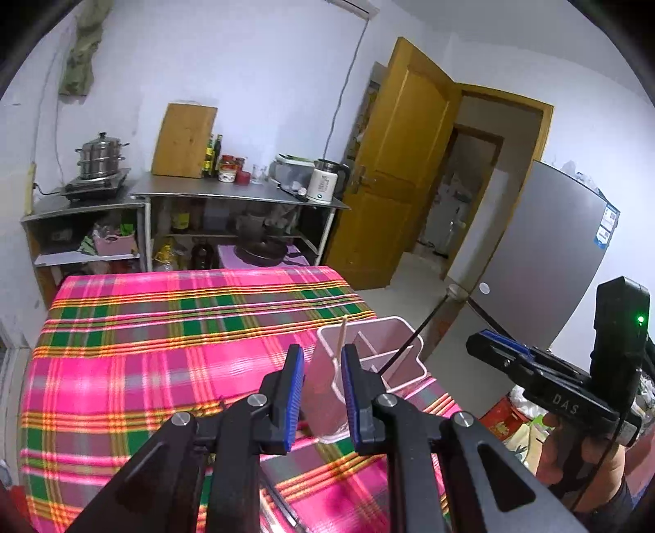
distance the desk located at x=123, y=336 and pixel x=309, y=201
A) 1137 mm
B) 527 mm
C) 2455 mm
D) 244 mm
A
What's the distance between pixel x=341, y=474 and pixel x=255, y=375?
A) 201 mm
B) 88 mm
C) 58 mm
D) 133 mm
A
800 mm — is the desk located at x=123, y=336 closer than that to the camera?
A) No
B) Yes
B
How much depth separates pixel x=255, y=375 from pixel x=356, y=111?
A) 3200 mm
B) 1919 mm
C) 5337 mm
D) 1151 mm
D
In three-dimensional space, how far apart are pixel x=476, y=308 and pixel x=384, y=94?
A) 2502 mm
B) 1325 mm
B
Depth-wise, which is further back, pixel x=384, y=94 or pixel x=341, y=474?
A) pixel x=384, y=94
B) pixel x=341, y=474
A
